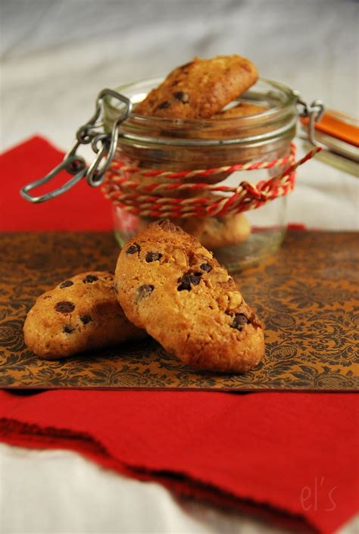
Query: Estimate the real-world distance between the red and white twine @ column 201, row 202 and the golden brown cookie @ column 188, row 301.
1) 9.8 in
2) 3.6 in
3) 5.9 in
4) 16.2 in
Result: 2
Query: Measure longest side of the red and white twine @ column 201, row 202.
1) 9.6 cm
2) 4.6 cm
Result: 1
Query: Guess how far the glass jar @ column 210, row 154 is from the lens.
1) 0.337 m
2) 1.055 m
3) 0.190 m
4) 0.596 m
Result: 4
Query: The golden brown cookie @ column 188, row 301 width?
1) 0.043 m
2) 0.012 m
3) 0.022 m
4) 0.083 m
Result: 1
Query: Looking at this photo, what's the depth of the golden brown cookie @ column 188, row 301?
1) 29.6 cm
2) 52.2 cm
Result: 2
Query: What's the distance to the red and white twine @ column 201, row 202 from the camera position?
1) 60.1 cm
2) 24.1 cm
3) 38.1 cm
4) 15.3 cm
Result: 1
